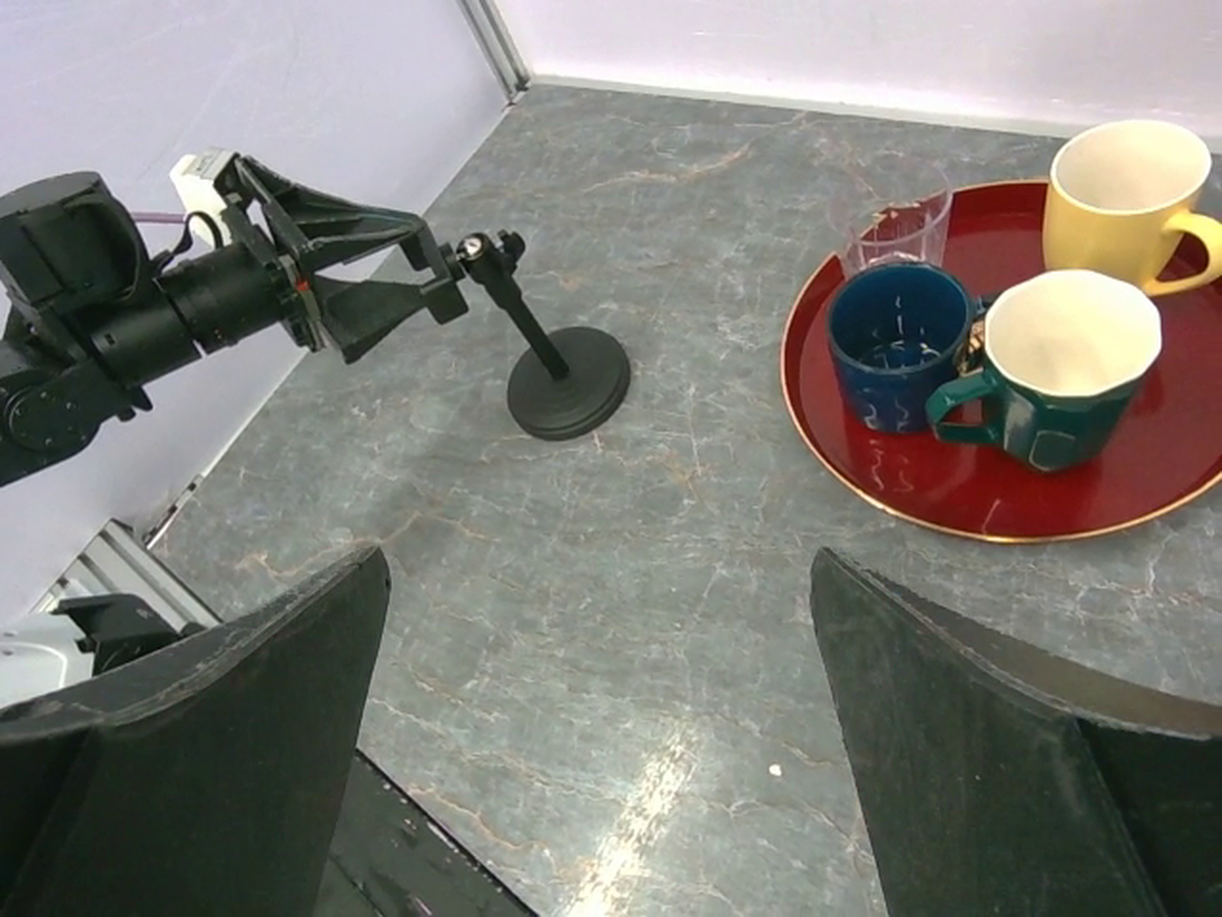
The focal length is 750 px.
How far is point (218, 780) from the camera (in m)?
0.085
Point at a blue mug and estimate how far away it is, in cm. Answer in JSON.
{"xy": [902, 319], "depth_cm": 51.3}
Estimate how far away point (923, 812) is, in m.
0.098
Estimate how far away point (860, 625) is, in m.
0.120
